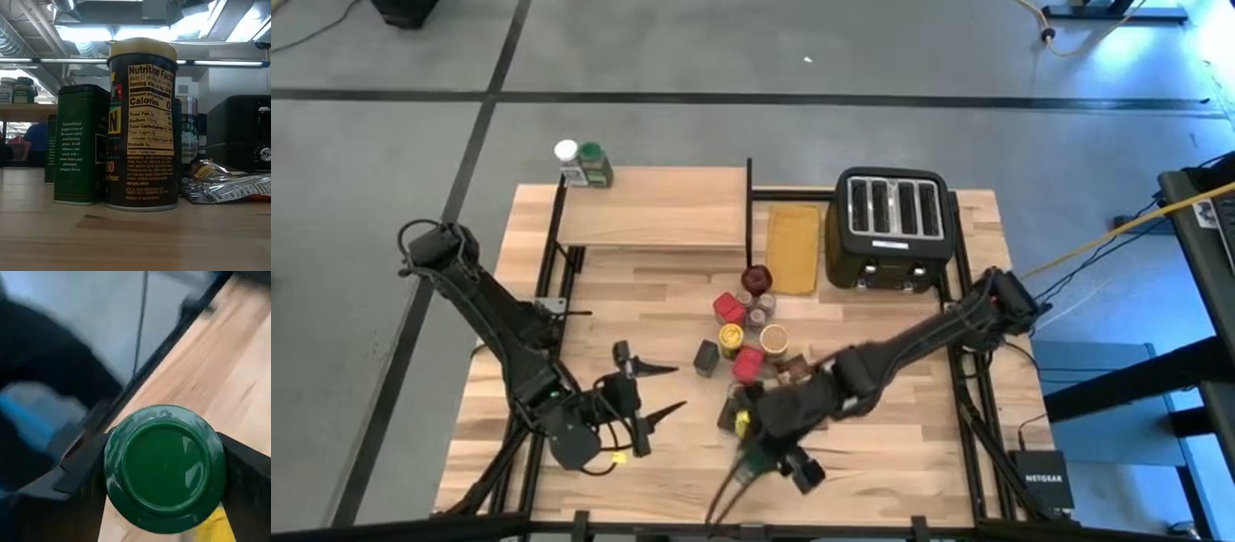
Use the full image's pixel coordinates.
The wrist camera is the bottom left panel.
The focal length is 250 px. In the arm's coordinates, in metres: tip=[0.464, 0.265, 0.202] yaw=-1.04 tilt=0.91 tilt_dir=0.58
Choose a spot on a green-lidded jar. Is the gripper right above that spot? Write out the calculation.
Green-lidded jar: at (165, 464)
Where the gripper would land: (160, 447)
Offset right in the image ≈ 0.000 m
Offset up in the image ≈ -0.015 m
Image right, in the arm's axes = (cos(yaw), sin(yaw)) = (cos(-1.04), sin(-1.04)) = (0.506, -0.862)
Image up, in the arm's axes = (-sin(yaw), cos(yaw)) = (0.862, 0.506)
Move = offset right × image right + offset up × image up = 0.000 × (0.506, -0.862) + (-0.015) × (0.862, 0.506) = (-0.013, -0.008) m
New position = tip + move = (0.464, 0.265) + (-0.013, -0.008) = (0.451, 0.257) m
Length of the move = √((-0.013)² + (-0.008)²) = 0.015 m
Lined up (within 0.02 m)? 0.015 < 0.02, so yes
